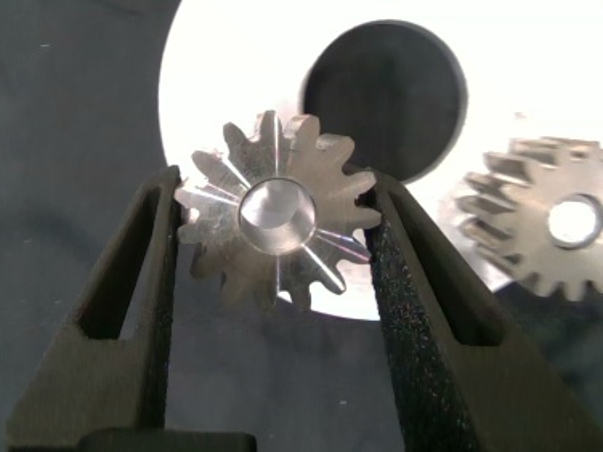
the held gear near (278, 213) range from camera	11 centimeters
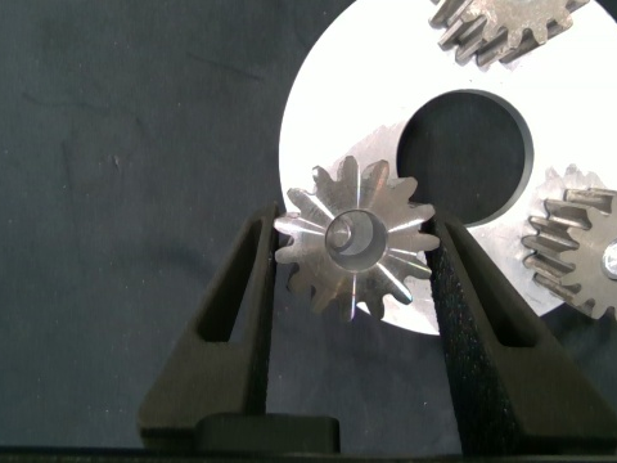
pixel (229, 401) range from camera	7 centimeters
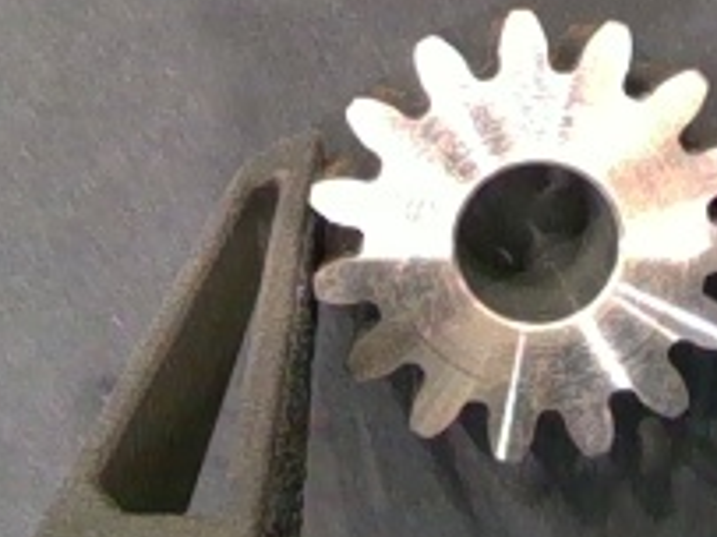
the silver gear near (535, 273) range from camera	12 centimeters
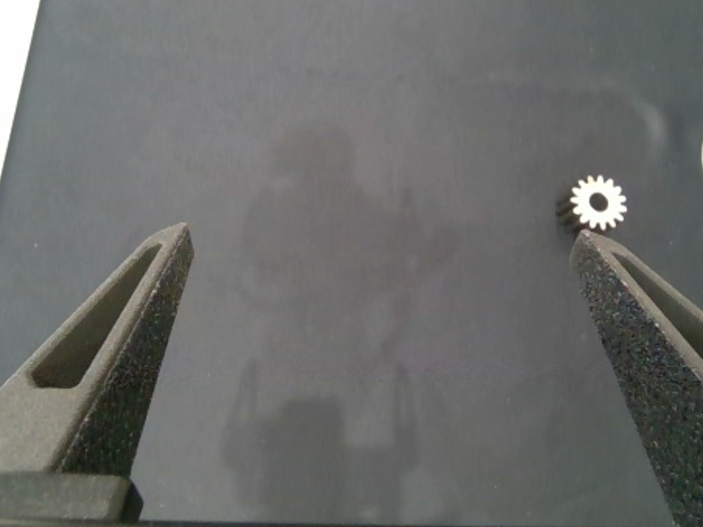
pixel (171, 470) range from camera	34 centimeters
